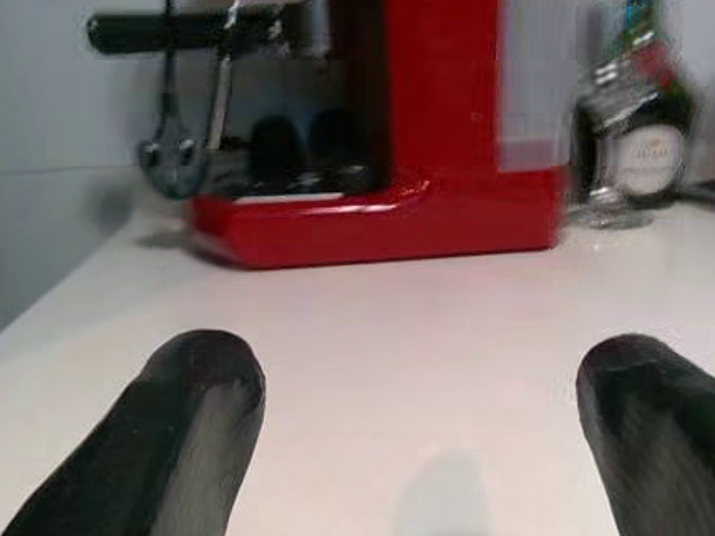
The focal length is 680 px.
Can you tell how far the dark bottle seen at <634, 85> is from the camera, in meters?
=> 0.50m
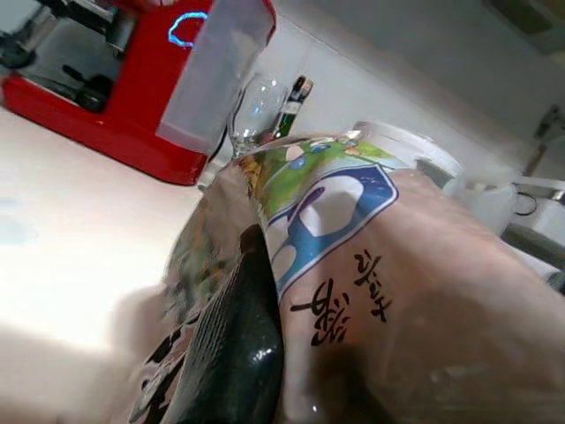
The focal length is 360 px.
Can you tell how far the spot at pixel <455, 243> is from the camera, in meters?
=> 0.06m
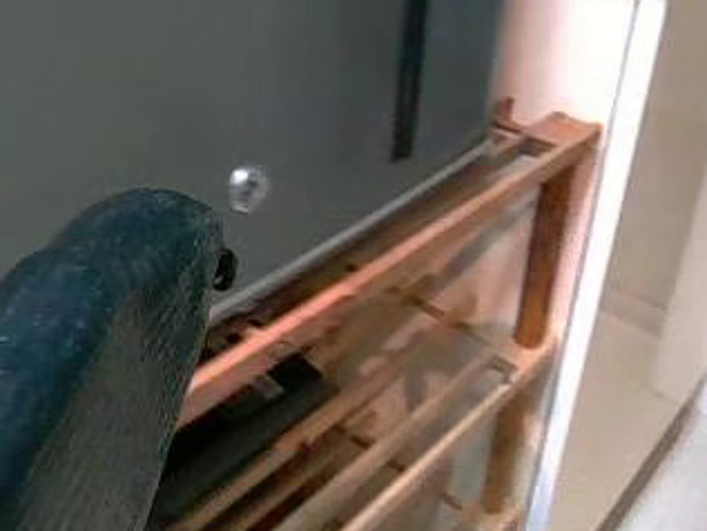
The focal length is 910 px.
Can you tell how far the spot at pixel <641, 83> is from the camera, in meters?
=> 0.56m
